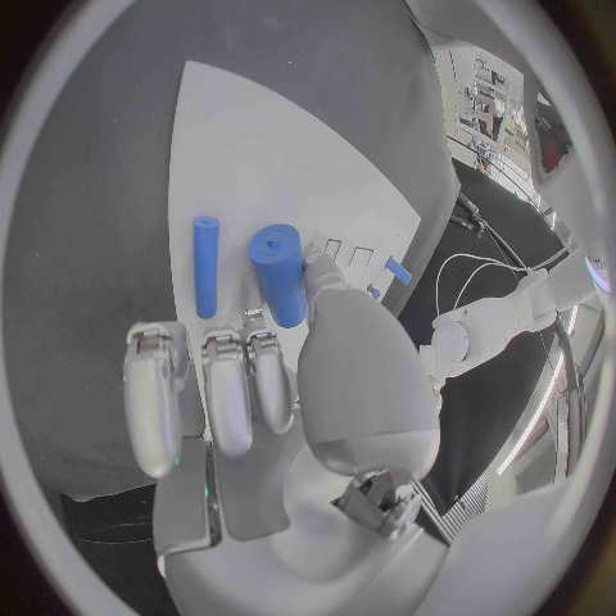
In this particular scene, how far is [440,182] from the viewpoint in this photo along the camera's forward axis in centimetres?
28.1

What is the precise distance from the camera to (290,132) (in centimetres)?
8.6

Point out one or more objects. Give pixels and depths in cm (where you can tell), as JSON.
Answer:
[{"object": "thinner blue rod", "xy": [204, 263], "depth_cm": 8.2}, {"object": "thick blue cylinder", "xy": [281, 271]}]

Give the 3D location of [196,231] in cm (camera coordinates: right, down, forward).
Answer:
(-5.3, -3.0, 7.4)

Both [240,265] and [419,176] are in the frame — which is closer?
[240,265]

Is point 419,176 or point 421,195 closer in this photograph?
point 419,176

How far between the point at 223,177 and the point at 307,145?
0.189 feet

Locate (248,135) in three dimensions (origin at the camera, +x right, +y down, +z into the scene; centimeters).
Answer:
(-2.9, -7.5, 7.3)

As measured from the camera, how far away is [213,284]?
3.64 inches

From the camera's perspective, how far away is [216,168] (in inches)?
2.88

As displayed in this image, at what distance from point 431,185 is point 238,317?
0.39 meters

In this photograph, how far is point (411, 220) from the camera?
259 mm

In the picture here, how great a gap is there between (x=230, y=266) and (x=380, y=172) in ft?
0.54

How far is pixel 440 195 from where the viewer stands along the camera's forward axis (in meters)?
0.32

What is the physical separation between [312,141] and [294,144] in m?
0.01

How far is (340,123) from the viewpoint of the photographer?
10.0cm

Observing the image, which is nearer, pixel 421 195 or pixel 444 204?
pixel 421 195

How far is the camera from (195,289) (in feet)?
0.30
